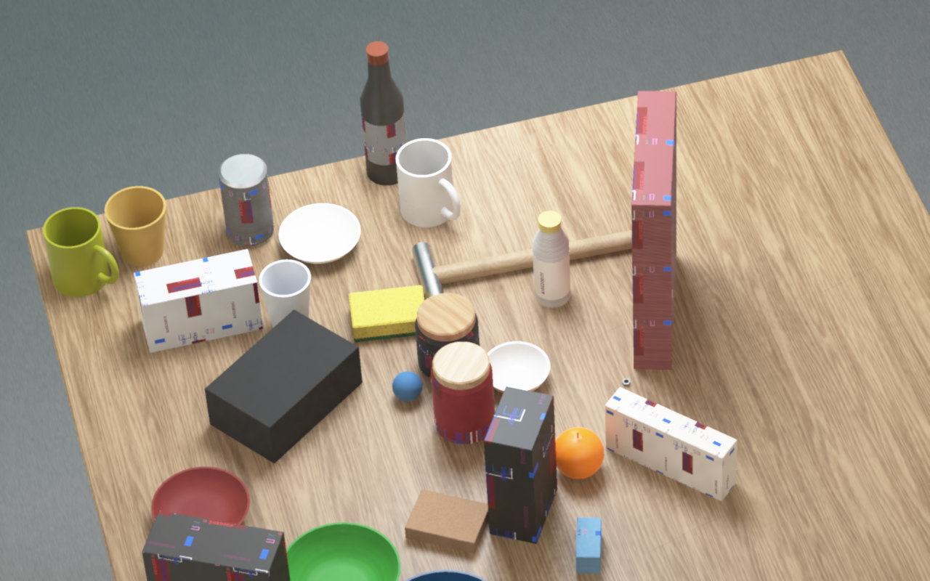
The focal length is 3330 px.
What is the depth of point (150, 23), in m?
6.13
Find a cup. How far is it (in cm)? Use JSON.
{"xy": [285, 289], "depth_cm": 447.2}
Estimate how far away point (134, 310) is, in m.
4.52
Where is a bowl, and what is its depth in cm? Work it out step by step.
Position in the image: (203, 495)
Opposite edges: (155, 492), (249, 496)
Span in pixels = √((249 - 155)² + (496 - 492)²) = 94 px
Actual span ≈ 12.2 cm
Depth = focal length × actual span / span in pixels = 3330 × 12.2 / 94 = 432.2 cm
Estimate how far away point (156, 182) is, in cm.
583.9
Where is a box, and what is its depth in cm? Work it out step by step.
Position in the image: (283, 386)
Opposite edges: (228, 436), (338, 335)
Span in pixels = √((338 - 228)² + (436 - 335)²) = 149 px
Actual span ≈ 19.5 cm
Depth = focal length × actual span / span in pixels = 3330 × 19.5 / 149 = 435.8 cm
